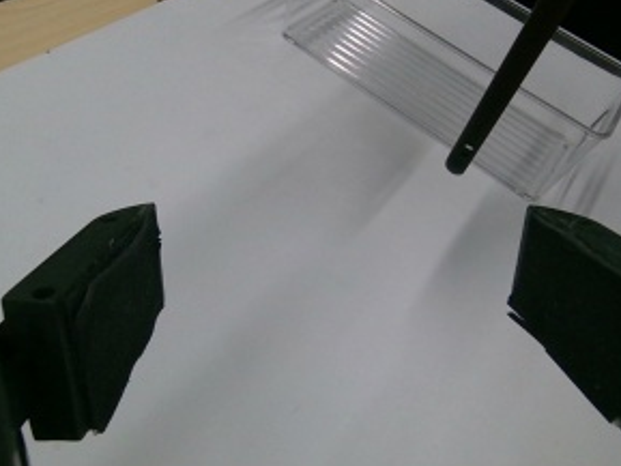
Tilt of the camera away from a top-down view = 34 deg
